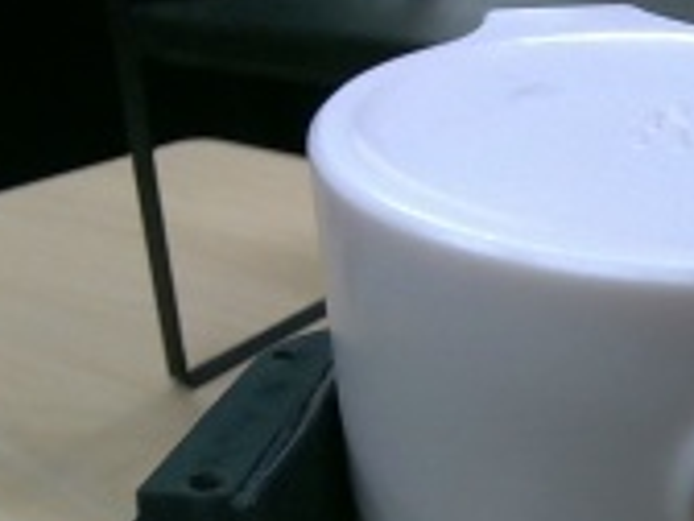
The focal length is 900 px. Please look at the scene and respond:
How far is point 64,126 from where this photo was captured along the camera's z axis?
137.1 cm

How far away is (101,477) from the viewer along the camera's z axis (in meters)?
0.366

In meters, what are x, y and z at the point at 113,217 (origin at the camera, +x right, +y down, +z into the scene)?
(-0.146, -0.027, 0.636)

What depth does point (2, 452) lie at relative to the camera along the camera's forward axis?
15.34 inches

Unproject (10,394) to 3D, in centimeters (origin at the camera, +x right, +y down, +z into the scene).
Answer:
(-14.4, 6.0, 43.4)

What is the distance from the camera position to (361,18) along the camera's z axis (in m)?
0.286

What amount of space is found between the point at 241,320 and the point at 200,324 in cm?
2.0

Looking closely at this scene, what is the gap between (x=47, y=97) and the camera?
1349 millimetres

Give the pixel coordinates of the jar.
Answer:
(663,432)

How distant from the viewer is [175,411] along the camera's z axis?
0.405m

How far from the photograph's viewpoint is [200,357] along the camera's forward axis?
448mm

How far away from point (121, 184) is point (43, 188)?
53 millimetres

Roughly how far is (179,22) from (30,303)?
264 mm

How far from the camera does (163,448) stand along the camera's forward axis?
378 millimetres
